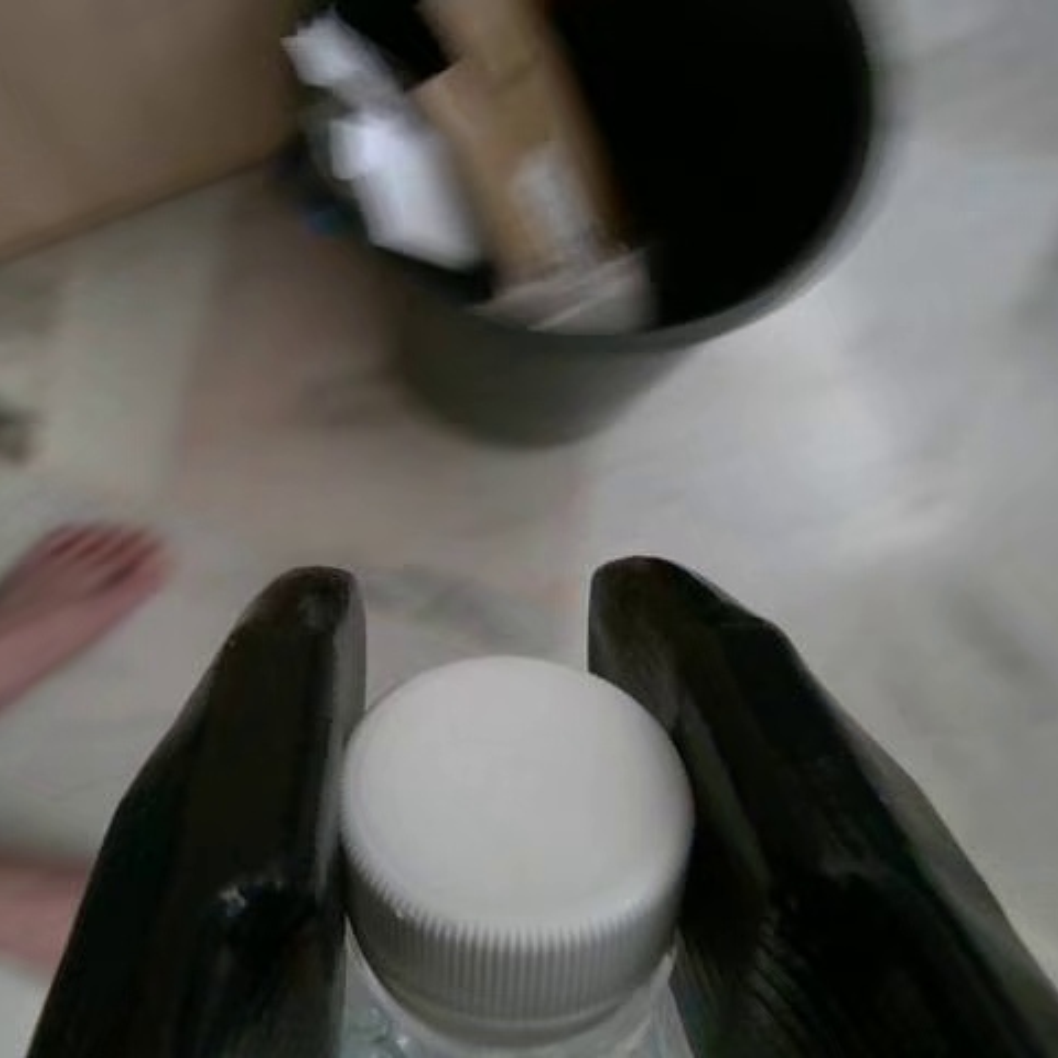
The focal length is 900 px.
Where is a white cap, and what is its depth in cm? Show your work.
Location: (512, 827)
Opposite edges: (347, 857), (688, 857)
Size in the image = 688 - 347 = 341 px
True size ~ 2.5 cm
Distance = focal length * true size / size in the image = 900 * 2.5 / 341 = 6.6 cm
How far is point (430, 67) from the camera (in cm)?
52.3
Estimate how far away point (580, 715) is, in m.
0.074
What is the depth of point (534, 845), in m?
0.065
